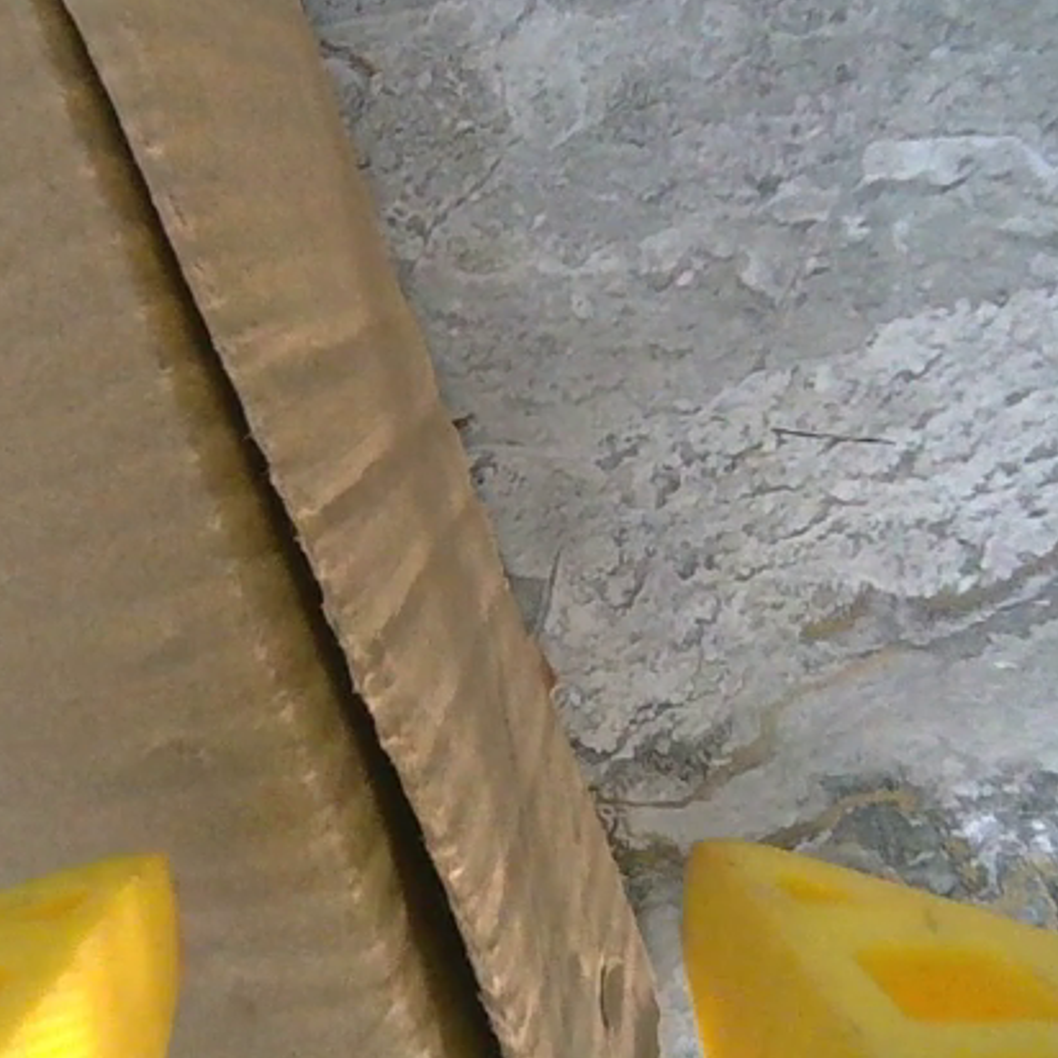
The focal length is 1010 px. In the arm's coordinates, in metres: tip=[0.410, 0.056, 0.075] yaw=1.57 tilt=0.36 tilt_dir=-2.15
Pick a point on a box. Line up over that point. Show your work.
Box: at (42, 532)
Spot straight below the gripper: (446, 862)
Offset right in the image ≈ -0.041 m
Offset up in the image ≈ 0.032 m
Image right, in the arm's axes = (cos(yaw), sin(yaw)) = (cos(1.57), sin(1.57)) = (0.001, 1.000)
Image up, in the arm's axes = (-sin(yaw), cos(yaw)) = (-1.000, 0.001)
Move = offset right * image right + offset up * image up = -0.041 * (0.001, 1.000) + 0.032 * (-1.000, 0.001) = (-0.032, -0.041) m
Target = tip + move = (0.410, 0.056) + (-0.032, -0.041) = (0.378, 0.015) m
Length of the move = sqrt((-0.032)^2 + (-0.041)^2) = 0.052 m
Lined up before moving (within 0.02 m)? 0.052 >= 0.02, so no
